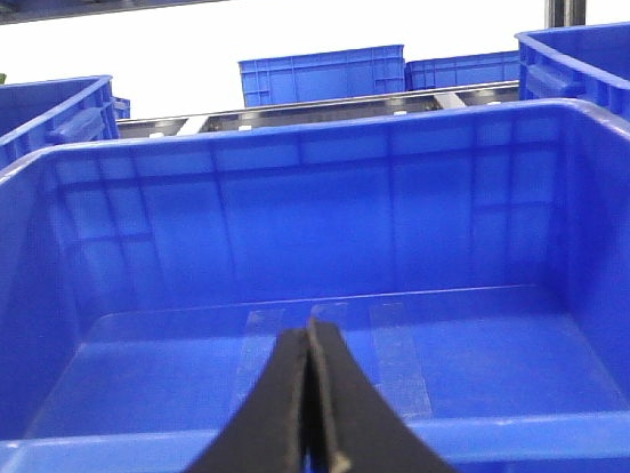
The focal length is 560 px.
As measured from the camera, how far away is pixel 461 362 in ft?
1.368

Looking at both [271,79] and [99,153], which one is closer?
[99,153]

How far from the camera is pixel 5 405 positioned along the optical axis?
367 mm

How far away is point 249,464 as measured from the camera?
70mm

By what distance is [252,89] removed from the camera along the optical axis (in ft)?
4.901

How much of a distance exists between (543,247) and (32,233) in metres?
0.401

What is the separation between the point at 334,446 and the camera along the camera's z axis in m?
0.074

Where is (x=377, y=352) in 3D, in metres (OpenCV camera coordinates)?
(0.047, 0.088, 0.436)

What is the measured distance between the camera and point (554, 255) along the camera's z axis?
18.24 inches

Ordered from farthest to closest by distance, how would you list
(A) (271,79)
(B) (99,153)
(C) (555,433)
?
(A) (271,79)
(B) (99,153)
(C) (555,433)

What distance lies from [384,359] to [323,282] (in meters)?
0.092

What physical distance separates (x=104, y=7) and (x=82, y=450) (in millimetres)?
2197

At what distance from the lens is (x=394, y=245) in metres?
0.473

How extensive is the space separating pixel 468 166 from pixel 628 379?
0.181 m

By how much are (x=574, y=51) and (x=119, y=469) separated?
746mm

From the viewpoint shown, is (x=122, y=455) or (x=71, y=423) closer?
(x=122, y=455)

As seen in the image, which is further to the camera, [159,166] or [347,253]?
[347,253]

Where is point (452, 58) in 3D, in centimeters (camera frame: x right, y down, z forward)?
(43.5, -56.3, 178.3)

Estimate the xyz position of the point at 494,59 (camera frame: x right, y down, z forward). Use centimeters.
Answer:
(56.8, -55.8, 178.6)

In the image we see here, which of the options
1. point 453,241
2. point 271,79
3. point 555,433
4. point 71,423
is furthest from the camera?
point 271,79

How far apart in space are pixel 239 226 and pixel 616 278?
0.908ft

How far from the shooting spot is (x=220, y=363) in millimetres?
446

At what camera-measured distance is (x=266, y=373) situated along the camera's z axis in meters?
0.093
